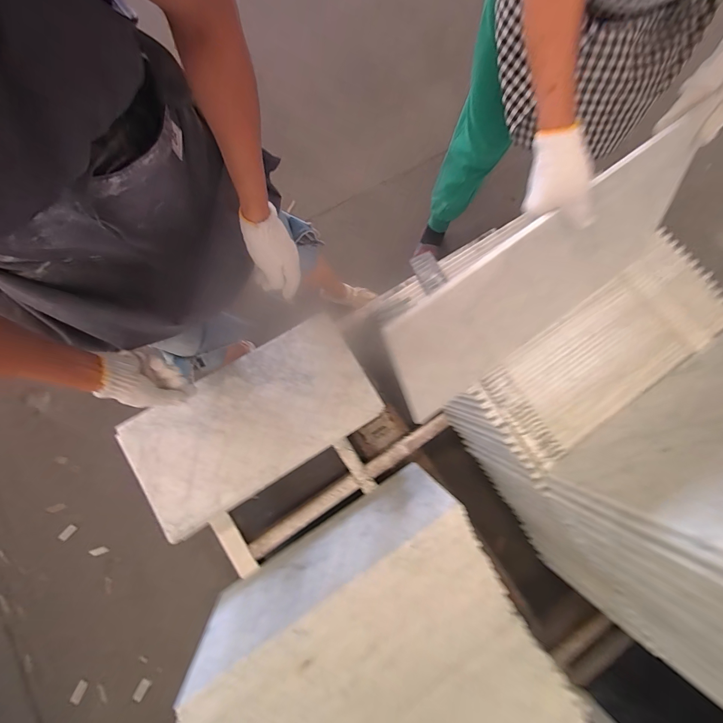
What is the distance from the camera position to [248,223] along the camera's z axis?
465mm

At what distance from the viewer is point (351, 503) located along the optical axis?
93.1 cm

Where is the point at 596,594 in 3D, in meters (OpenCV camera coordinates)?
(0.511, 0.506, 0.737)

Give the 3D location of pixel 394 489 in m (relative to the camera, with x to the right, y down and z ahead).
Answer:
(0.086, 0.332, 0.876)

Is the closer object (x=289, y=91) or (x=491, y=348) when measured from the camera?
(x=491, y=348)

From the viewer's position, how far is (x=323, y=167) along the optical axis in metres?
1.426

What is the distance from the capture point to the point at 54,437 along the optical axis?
1.111m

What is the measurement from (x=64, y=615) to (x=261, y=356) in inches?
38.86

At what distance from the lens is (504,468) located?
0.785 metres

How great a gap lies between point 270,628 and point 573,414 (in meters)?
0.729

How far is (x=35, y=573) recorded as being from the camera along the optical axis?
1019 mm

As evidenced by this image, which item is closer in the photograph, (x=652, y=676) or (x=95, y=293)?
(x=95, y=293)

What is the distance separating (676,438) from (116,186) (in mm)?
868

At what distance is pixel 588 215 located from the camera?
1.500 ft

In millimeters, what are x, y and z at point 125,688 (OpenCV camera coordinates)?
(-677, 934, 970)

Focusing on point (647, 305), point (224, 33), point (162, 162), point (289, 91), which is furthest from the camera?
point (289, 91)

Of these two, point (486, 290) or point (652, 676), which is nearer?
point (486, 290)

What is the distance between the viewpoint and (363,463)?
0.960 meters

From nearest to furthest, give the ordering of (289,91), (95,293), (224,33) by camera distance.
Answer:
(224,33), (95,293), (289,91)

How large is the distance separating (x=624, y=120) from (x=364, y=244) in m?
0.805

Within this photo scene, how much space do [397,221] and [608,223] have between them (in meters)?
0.876

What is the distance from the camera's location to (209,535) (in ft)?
3.506

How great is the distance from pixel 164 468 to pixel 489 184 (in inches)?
57.05
